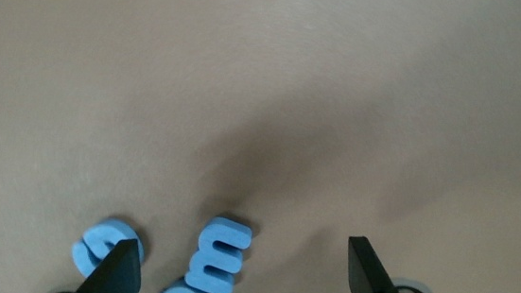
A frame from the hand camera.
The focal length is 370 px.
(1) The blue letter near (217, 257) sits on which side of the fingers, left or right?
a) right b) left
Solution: b) left
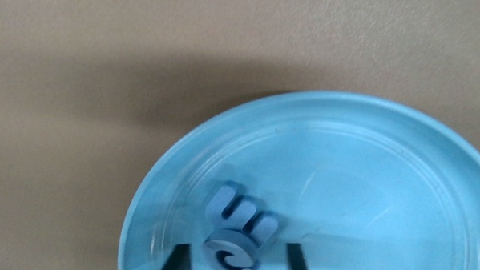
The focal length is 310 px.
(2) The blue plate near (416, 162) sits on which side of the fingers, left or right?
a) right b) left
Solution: a) right
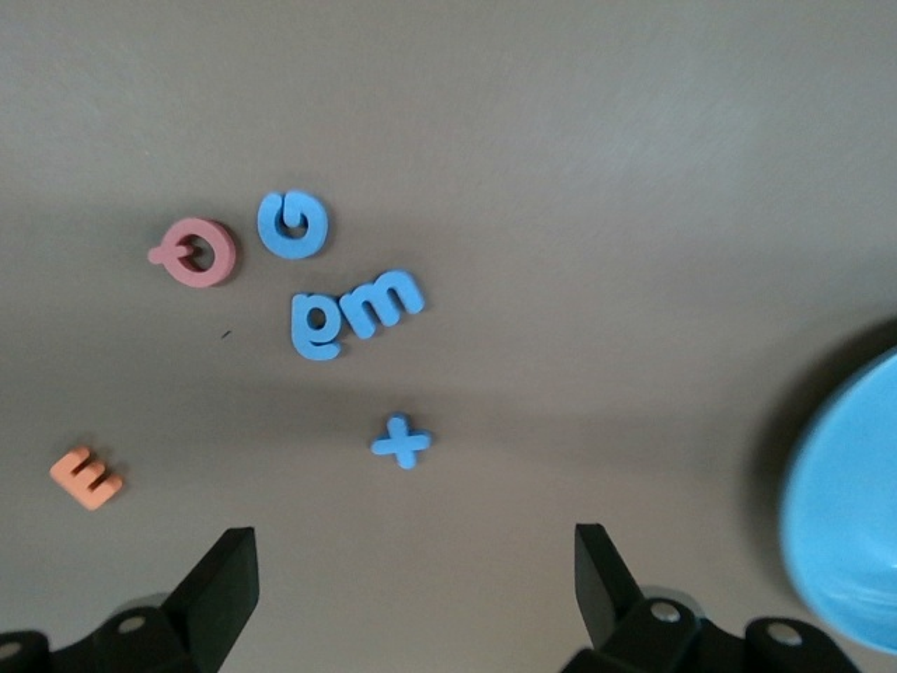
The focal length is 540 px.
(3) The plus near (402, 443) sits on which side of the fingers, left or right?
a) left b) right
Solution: a) left
